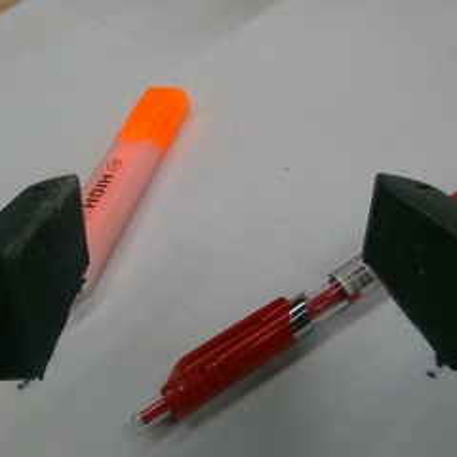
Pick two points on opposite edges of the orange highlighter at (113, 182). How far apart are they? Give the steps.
Actual size ≈ 2.3 cm
Opposite edges: (94, 172), (139, 197)
Apparent size = √((139 - 94)² + (197 - 172)²) = 51 px
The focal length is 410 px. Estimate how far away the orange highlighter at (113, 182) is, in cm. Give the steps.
Depth = focal length · actual size / apparent size = 410 · 2.3 / 51 = 18.5 cm
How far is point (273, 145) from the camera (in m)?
0.188
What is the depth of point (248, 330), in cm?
12.9
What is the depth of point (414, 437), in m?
0.111
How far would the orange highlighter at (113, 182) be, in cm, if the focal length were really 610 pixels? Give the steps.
Depth = focal length · actual size / apparent size = 610 · 2.3 / 51 = 27.5 cm
